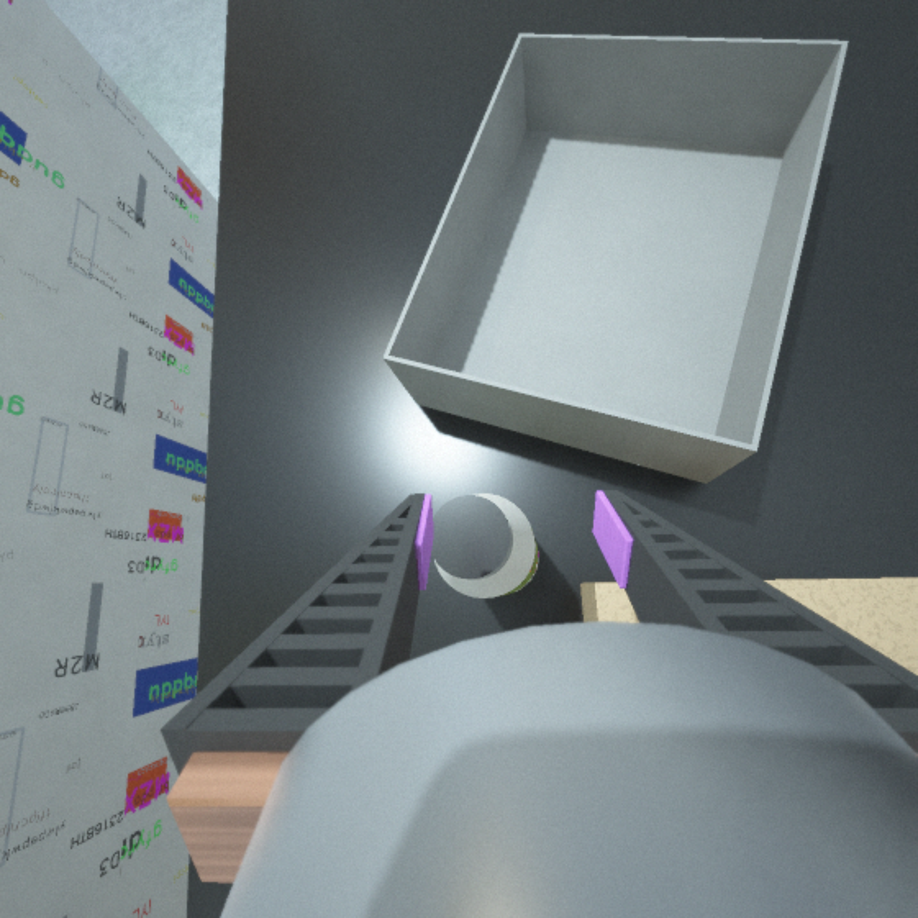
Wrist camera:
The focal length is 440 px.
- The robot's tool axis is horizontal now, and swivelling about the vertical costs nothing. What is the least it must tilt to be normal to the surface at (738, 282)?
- 90°
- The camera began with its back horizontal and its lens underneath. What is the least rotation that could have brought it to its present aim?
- 19°
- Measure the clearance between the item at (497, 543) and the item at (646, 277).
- 5.5 cm
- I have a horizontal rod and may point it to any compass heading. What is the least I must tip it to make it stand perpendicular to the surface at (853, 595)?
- 90°
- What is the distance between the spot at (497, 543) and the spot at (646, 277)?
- 22.9 cm
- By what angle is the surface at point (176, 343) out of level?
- 90°
